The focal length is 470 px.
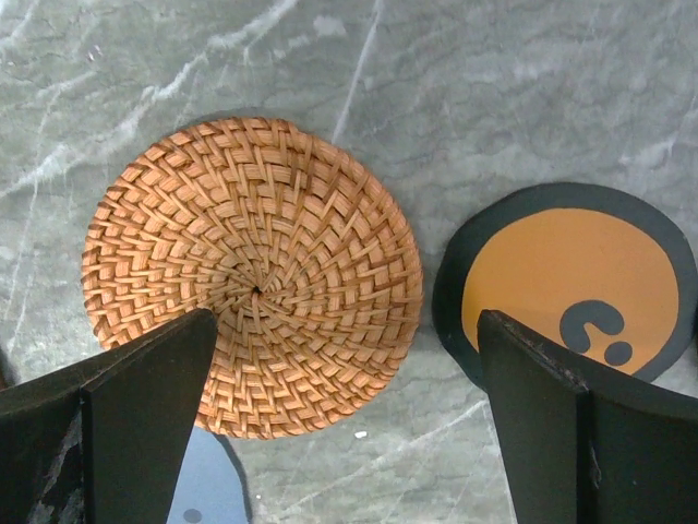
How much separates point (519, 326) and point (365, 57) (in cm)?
8.6

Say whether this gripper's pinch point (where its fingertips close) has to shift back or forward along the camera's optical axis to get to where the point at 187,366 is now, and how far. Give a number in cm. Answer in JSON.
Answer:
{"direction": "back", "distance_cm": 2.1}

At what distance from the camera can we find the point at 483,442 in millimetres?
175

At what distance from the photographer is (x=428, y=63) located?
136 mm

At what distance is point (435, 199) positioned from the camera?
0.484 feet

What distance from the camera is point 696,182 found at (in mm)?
146

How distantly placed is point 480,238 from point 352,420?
0.262ft

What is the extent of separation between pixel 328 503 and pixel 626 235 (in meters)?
0.145

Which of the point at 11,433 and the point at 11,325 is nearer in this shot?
the point at 11,433

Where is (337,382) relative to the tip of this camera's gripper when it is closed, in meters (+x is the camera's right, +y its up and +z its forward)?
(-0.003, -0.021, 0.006)

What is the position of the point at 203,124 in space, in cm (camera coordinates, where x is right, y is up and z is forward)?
(-4.2, 4.0, 13.8)

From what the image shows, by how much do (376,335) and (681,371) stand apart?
11.4 centimetres

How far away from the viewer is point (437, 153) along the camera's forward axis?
143 millimetres

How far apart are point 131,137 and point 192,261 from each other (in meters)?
0.041

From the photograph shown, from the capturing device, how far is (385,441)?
0.175 meters

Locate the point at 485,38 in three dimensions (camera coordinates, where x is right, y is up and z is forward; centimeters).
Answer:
(3.9, 6.4, 13.4)

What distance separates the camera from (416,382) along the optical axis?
167 mm

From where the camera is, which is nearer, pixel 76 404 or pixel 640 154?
pixel 76 404

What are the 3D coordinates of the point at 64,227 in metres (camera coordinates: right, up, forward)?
(-0.090, 0.011, 0.151)

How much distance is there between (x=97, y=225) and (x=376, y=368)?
97 mm

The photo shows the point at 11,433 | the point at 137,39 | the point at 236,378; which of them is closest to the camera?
the point at 11,433

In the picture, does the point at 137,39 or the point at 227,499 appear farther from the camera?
the point at 227,499

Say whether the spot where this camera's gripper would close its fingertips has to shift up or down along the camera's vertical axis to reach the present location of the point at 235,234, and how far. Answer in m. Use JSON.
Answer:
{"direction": "up", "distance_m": 0.026}

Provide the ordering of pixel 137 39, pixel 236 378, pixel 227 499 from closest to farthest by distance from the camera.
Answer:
1. pixel 137 39
2. pixel 236 378
3. pixel 227 499

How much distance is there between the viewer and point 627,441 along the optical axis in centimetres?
6.4

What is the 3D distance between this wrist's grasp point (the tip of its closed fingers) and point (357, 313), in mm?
4

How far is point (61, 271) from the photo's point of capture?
155mm
